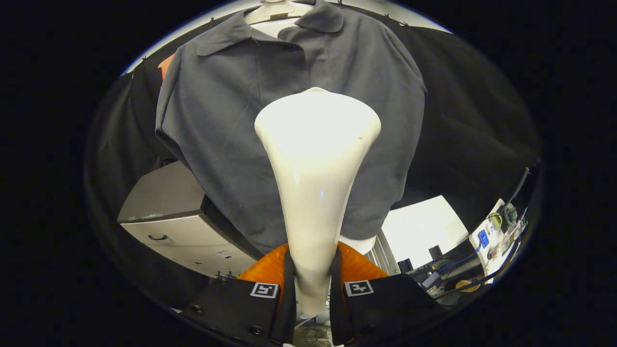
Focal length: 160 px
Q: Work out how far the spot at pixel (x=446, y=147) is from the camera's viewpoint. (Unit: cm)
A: 77.7
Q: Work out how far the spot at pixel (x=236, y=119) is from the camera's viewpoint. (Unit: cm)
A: 19.2
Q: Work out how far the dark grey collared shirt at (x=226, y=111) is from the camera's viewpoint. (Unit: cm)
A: 18.0
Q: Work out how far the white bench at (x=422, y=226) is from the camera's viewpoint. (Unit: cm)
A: 62.8
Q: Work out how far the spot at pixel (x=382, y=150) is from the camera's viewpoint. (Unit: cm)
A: 26.0
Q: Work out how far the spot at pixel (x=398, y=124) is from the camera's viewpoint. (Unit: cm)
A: 23.0
